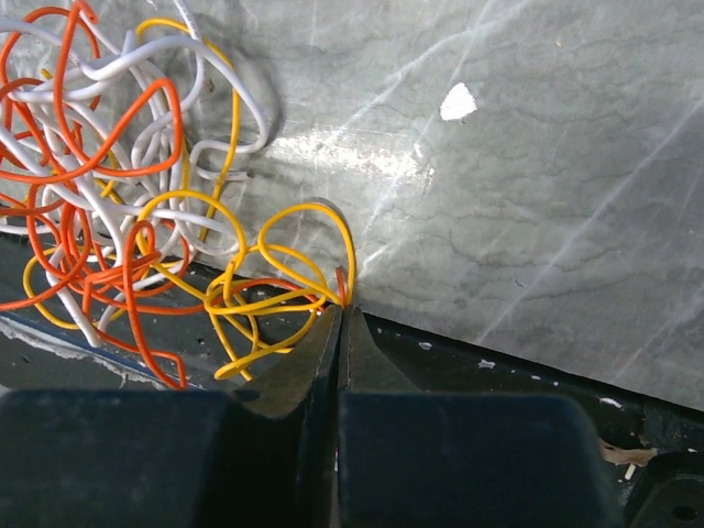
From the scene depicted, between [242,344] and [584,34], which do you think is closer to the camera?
[584,34]

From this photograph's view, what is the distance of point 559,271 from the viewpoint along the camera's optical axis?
123 mm

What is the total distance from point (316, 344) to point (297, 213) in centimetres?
5.6

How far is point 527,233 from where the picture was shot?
0.402 feet

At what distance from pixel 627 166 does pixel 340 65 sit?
0.08m

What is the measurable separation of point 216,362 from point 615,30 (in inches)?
7.04

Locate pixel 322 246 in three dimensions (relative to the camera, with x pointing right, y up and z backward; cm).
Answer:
(-1.3, 0.5, -14.8)

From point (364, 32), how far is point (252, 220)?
72 millimetres

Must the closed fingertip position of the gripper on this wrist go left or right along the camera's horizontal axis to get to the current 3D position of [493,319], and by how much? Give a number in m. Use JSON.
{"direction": "right", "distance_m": 0.047}

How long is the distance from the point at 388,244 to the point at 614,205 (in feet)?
0.21

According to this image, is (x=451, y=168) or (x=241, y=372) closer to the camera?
(x=451, y=168)

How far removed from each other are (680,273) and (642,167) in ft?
0.10

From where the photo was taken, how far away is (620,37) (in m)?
0.10

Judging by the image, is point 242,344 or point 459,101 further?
point 242,344

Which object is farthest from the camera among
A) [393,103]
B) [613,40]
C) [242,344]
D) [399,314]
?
[242,344]

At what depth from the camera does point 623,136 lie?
0.347 feet

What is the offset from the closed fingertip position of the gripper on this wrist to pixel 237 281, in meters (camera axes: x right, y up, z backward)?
(-0.042, 0.011, -0.015)

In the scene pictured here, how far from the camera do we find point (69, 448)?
3.1 cm

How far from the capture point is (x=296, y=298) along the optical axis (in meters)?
0.16

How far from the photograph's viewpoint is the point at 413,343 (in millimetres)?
149

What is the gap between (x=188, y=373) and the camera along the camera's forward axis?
0.20 meters

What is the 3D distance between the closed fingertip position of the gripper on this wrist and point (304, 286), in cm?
1.9

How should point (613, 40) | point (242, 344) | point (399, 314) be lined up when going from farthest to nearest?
1. point (242, 344)
2. point (399, 314)
3. point (613, 40)

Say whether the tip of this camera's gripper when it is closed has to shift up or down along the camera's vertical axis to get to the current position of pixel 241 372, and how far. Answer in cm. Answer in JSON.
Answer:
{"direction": "down", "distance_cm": 2.7}

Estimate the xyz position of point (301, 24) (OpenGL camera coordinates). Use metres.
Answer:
(-0.017, 0.067, -0.122)

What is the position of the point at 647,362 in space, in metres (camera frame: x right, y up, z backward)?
(0.083, -0.029, -0.124)

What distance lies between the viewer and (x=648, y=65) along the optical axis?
0.324ft
